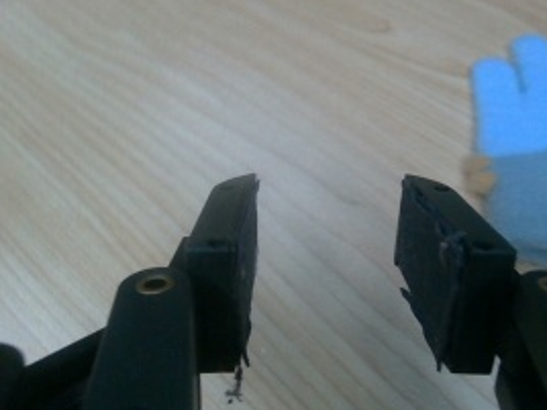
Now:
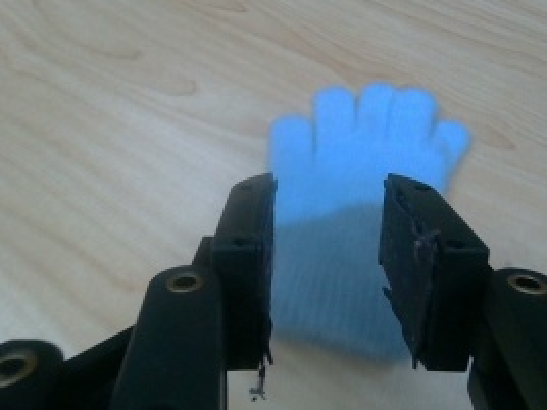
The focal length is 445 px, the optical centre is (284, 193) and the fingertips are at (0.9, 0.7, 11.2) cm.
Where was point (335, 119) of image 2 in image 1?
[539, 66]
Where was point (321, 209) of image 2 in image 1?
[543, 145]
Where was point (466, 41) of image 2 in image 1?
out of view
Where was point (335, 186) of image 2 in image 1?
out of view
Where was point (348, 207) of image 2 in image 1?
out of view
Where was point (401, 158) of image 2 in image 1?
out of view
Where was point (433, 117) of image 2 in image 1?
out of view
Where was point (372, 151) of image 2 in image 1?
out of view
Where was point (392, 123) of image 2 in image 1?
out of view
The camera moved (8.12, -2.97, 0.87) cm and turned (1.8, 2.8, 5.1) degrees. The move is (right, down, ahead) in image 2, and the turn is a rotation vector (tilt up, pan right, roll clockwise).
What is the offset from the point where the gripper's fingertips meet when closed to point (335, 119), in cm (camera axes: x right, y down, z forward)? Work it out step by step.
In image 1: (539, 66)
Lens distortion: small
Without the rotation = (539, 66) rotated by (-1.8, -2.8, -5.1) degrees = (498, 64)
Disparity in x = 498 − 335 = 163 px
Pixels from centre = 498 − 284 = 214 px
Depth = (focal length × move right − pixels from centre × move ahead) / disparity = (445 × 8.12 − 214 × 0.87) / 163 = (3613.4 − 186.18) / 163 = 3427.22 / 163 = 21.0 cm
Right of the camera = (x − centre x) × depth / focal length = (335 − 284) × 21.0 / 445 = 2.4 cm
Down from the camera = (y − centre y) × depth / focal length = (119 − 193) × 21.0 / 445 = -3.5 cm
Offset = (right, down, depth) − fingertips = (2.4, -3.5, 21.0) − (0.9, 0.7, 11.2) = (1.5, -4.2, 9.8) cm
Between the fingers? no
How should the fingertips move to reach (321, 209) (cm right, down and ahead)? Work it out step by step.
In image 1: (543, 145)
Lens distortion: small
Without the rotation = (543, 145) rotated by (-1.8, -2.8, -5.1) degrees = (509, 139)
Disparity in x = 509 − 321 = 188 px
Pixels from centre = 509 − 284 = 225 px
Depth = (focal length × move right − pixels from centre × move ahead) / disparity = (445 × 8.12 − 225 × 0.87) / 188 = (3613.4 − 195.75) / 188 = 3417.65 / 188 = 18.2 cm
Right of the camera = (x − centre x) × depth / focal length = (321 − 284) × 18.2 / 445 = 1.5 cm
Down from the camera = (y − centre y) × depth / focal length = (209 − 193) × 18.2 / 445 = 0.7 cm
Offset = (right, down, depth) − fingertips = (1.5, 0.7, 18.2) − (0.9, 0.7, 11.2) = (0.6, 0.0, 7.0) cm
Between the fingers? no
